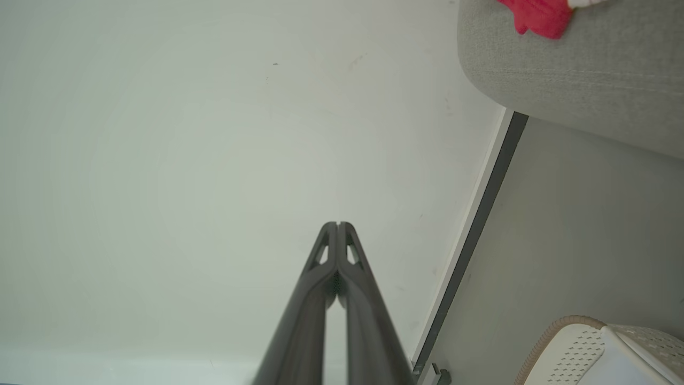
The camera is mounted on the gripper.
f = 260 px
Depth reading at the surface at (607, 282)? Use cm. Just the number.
42.8
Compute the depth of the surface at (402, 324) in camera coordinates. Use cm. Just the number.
94.7
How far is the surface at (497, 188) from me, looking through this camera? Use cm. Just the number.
70.0
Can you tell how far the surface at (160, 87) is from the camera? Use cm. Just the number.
52.9
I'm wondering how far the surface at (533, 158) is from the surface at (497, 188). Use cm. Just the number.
12.1
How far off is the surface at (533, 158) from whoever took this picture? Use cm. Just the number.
60.0
